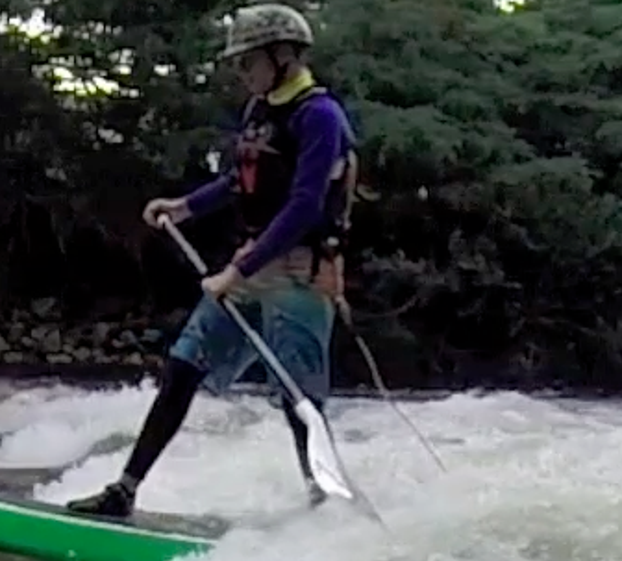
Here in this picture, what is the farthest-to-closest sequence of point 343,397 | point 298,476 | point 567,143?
point 567,143 → point 343,397 → point 298,476

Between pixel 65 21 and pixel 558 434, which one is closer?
pixel 558 434

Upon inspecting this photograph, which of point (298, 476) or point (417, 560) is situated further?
point (298, 476)

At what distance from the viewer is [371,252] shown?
42.1 ft

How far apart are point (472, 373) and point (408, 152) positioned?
1.77m

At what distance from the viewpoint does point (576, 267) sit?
1292 centimetres

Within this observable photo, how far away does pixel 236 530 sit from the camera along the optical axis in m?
5.25

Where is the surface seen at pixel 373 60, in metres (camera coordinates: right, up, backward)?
(0.47, 1.67, -12.90)

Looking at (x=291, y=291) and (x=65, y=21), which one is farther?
(x=65, y=21)

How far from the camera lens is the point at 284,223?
16.4ft

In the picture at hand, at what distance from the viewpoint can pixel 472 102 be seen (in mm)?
12927

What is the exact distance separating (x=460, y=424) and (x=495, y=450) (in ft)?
4.45

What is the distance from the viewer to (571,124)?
528 inches

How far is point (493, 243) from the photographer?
1278 centimetres

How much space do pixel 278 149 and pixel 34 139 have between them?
7.73 m

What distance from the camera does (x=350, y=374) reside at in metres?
12.3

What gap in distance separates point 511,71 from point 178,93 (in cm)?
282

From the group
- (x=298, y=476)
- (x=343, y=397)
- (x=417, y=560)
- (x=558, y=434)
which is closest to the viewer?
(x=417, y=560)

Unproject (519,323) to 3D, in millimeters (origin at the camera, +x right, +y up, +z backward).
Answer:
(1588, -325, -13053)

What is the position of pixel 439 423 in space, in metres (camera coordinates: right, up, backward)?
(0.69, -0.76, -9.11)

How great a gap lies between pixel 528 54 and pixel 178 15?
9.90ft

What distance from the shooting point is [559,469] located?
6790mm

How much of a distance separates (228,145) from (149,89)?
31.0 inches
